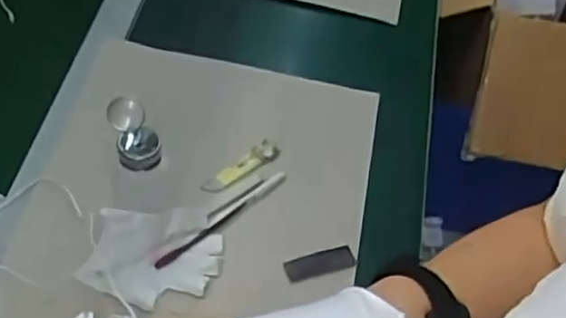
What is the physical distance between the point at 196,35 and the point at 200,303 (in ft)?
1.486

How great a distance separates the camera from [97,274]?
0.625 meters

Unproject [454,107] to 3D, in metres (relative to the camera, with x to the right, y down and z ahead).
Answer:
(0.276, -0.081, 1.115)

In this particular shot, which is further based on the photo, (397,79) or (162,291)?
(397,79)

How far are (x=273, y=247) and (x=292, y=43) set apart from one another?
395mm

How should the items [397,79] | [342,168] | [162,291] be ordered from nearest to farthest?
[162,291] < [342,168] < [397,79]

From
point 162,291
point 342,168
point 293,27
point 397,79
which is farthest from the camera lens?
point 397,79

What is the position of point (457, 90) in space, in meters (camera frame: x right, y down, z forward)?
(0.275, -0.107, 1.098)

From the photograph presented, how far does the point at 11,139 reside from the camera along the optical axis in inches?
48.29

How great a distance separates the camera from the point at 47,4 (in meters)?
0.999

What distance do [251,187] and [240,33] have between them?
0.323m

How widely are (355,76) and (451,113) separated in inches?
7.15

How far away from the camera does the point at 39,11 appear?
1.013 m

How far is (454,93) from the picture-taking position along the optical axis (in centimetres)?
109.6

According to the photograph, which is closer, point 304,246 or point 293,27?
point 304,246

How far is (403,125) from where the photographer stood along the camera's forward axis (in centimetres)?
113.5

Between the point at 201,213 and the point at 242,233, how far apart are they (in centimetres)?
4.9

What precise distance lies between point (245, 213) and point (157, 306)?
14.5 centimetres

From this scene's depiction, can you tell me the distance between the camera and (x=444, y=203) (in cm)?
124.3

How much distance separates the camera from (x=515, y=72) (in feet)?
3.502

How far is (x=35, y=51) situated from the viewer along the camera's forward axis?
108.8 centimetres

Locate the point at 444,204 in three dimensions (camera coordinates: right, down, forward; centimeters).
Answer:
(29.2, 8.5, 124.2)

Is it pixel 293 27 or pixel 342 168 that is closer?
pixel 342 168
